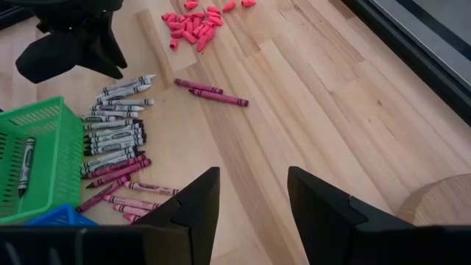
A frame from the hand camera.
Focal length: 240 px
Q1. Say the move that gets the fingers lined up with the maroon crayon at (180, 82). Answer in cm. Format: JSON Count right and down as positive.
A1. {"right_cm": -9, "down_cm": 0}

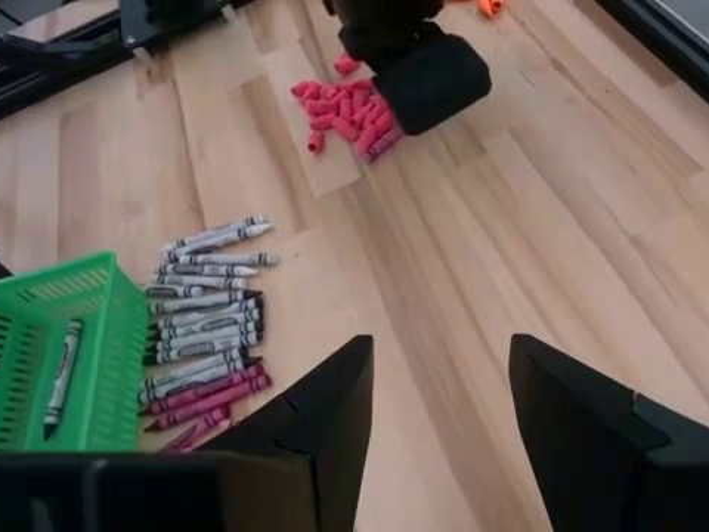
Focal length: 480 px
Q2. Say the move that gets the fingers lined up with the maroon crayon at (176, 415). Answer in cm. Format: JSON Positive means right and down.
A2. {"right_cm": -16, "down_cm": 15}

